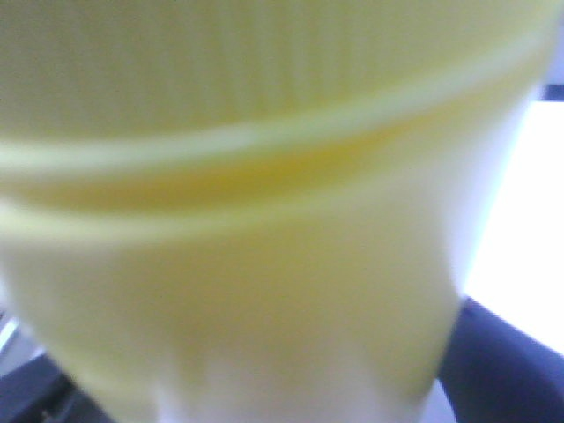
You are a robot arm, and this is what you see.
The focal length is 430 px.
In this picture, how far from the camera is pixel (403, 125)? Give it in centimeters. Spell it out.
twenty-five centimetres
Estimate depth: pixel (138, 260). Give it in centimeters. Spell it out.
nineteen centimetres
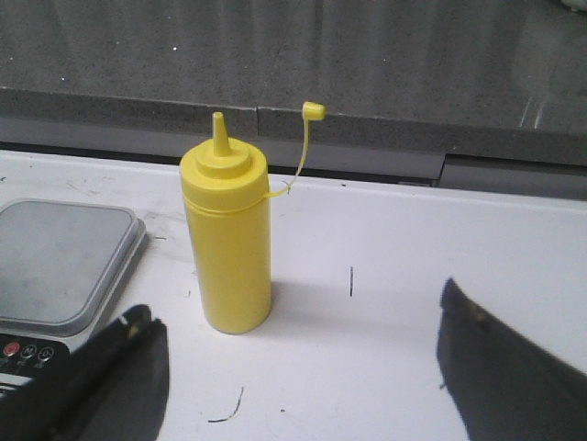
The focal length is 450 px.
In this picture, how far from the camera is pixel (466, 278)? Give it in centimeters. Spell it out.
forty-five centimetres
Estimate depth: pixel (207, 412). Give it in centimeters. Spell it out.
thirty-five centimetres
